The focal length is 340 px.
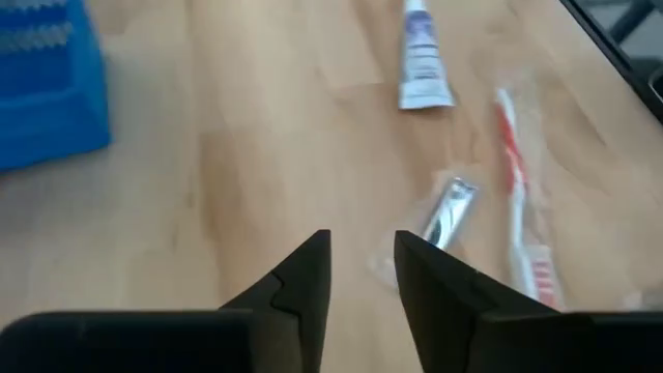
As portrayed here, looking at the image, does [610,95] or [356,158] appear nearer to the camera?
[356,158]

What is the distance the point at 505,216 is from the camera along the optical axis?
0.683 ft

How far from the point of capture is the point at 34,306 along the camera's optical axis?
0.536ft

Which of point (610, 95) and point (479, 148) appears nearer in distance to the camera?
point (479, 148)

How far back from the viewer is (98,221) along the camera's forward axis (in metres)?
0.184

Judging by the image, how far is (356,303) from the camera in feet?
0.582

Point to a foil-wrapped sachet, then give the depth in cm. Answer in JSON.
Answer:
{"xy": [447, 210], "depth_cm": 20.5}

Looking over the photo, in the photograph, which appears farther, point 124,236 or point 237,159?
point 237,159

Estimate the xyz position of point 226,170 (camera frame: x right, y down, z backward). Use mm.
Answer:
(-66, -12, -205)

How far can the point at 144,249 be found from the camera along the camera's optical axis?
7.09 inches

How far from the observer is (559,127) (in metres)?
0.244

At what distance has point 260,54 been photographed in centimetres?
24.9

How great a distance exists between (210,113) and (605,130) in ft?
0.936

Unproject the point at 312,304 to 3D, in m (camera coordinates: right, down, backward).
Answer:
(-0.005, 0.024, -0.071)

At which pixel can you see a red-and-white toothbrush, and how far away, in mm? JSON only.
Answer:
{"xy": [523, 249], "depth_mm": 194}

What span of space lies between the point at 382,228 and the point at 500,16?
0.771 ft

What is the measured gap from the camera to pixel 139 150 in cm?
20.6

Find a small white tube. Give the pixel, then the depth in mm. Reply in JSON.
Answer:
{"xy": [421, 70], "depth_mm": 236}

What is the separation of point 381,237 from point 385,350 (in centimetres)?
6.0

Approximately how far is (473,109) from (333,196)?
0.418ft
